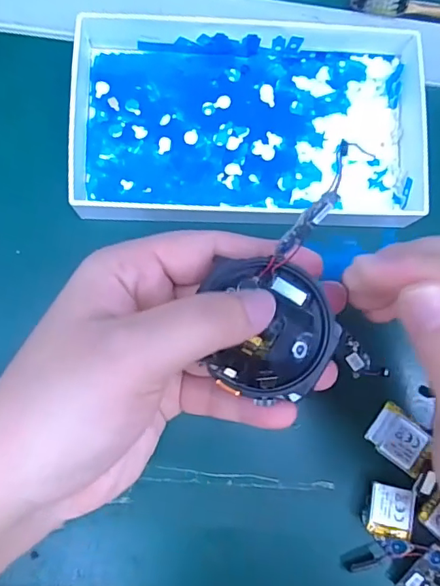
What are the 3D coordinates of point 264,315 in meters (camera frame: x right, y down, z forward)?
(0.015, 0.008, 0.169)

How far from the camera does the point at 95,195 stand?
25.7 centimetres

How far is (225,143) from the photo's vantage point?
0.860 ft

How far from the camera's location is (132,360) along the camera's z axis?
5.59 inches

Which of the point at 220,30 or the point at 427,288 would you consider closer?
the point at 427,288

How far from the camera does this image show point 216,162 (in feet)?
0.860

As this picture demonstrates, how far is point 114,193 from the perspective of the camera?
25.8cm

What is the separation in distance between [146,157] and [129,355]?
15.0cm

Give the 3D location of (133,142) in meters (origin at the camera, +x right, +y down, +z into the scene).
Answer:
(-0.046, -0.080, 0.260)

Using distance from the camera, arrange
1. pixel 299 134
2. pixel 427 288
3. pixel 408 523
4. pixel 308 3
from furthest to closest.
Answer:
pixel 308 3, pixel 299 134, pixel 408 523, pixel 427 288

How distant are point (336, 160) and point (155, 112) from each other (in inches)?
3.94

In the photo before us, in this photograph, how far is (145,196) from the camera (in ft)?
0.851

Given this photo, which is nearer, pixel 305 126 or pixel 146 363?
pixel 146 363

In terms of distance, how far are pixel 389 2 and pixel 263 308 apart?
0.714 ft

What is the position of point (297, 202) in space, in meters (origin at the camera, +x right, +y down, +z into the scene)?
(0.041, -0.048, 0.260)

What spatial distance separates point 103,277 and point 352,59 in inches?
7.67

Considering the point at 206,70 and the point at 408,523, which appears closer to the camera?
the point at 408,523

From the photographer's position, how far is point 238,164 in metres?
0.262

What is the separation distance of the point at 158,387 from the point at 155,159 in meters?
0.151

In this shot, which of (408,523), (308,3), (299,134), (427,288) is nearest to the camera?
(427,288)

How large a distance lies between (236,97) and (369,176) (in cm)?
8.3

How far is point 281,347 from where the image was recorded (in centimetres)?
18.0

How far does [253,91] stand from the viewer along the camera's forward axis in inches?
10.50
